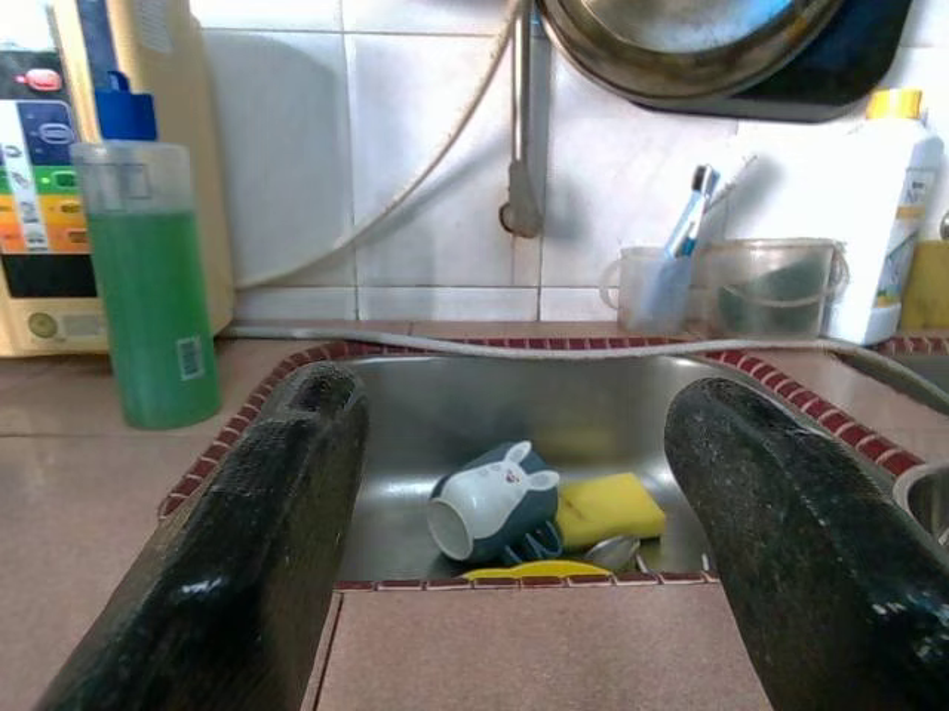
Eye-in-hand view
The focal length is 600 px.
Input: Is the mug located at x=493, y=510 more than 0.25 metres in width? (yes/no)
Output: No
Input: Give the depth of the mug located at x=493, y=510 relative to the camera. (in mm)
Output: 477 millimetres
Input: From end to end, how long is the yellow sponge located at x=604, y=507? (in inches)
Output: 3.6 inches
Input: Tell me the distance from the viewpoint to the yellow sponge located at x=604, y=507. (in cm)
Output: 53.6 centimetres
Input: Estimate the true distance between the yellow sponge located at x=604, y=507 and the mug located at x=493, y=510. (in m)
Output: 0.119 metres
